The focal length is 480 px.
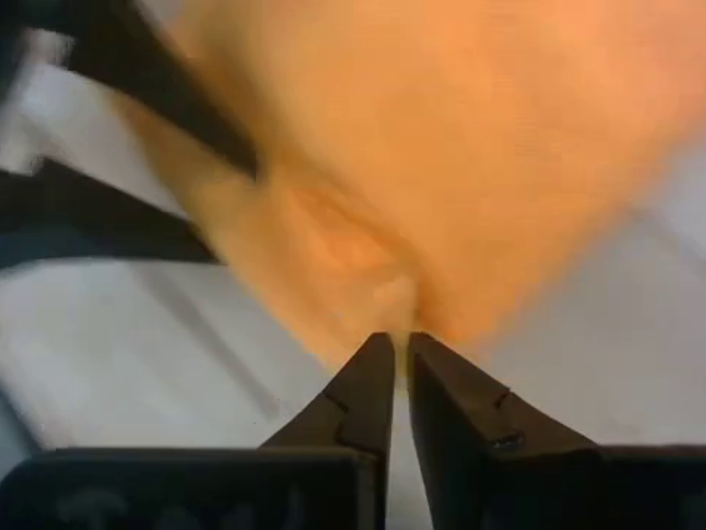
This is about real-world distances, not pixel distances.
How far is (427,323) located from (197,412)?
12.3 cm

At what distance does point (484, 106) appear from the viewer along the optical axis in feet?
0.452

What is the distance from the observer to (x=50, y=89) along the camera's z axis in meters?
0.221

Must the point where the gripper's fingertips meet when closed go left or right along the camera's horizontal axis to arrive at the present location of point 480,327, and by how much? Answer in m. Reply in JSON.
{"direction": "right", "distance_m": 0.027}

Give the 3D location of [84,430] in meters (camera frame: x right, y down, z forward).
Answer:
(-0.143, 0.088, 0.251)

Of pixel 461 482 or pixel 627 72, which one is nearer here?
pixel 461 482

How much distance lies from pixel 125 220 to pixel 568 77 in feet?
0.451

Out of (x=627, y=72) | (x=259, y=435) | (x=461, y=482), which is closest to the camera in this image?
(x=461, y=482)

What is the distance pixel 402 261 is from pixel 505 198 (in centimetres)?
3.5

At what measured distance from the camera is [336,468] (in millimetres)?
35

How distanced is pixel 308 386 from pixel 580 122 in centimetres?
12.5

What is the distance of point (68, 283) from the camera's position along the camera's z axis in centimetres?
24.2

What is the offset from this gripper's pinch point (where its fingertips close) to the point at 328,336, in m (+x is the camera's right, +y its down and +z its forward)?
(-0.017, 0.003, 0.042)

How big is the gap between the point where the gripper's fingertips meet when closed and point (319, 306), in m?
0.049

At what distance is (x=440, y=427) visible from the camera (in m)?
0.074

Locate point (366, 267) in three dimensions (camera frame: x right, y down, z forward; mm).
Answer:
(4, 1, 149)

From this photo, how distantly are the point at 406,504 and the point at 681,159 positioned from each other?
13.5cm

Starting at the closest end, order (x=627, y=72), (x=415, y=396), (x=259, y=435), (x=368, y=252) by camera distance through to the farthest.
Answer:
1. (x=415, y=396)
2. (x=627, y=72)
3. (x=368, y=252)
4. (x=259, y=435)

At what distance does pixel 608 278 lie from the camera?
0.130 m

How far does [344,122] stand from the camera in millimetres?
152

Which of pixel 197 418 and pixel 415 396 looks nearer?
pixel 415 396

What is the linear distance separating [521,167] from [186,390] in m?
0.166

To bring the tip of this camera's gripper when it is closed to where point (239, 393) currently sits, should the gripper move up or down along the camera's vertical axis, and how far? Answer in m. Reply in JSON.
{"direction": "down", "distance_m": 0.034}

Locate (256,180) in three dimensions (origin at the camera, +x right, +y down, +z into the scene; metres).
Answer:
(-0.034, -0.030, 0.167)

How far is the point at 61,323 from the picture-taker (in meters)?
0.249

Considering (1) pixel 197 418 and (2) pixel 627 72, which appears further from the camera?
(1) pixel 197 418

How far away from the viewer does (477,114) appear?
5.46 inches
